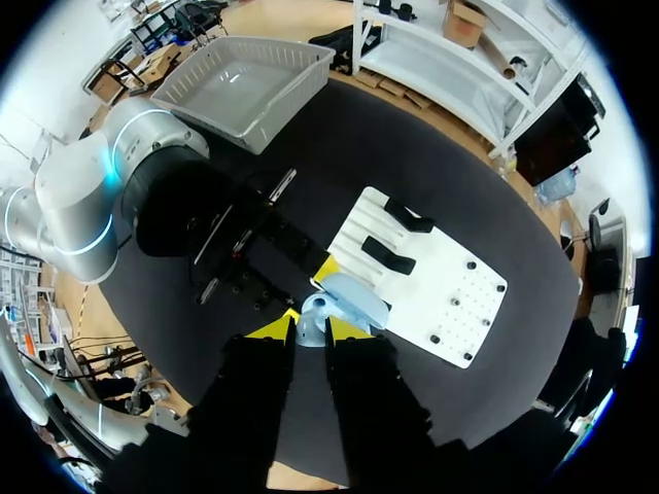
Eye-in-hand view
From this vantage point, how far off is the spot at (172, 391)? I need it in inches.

The camera is 37.7 in from the spot at (172, 391).

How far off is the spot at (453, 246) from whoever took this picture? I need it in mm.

Maybe 276 mm.

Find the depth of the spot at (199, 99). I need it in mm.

It's 373 mm away.

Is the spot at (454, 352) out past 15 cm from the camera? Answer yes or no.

yes

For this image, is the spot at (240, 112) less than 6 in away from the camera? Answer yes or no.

no

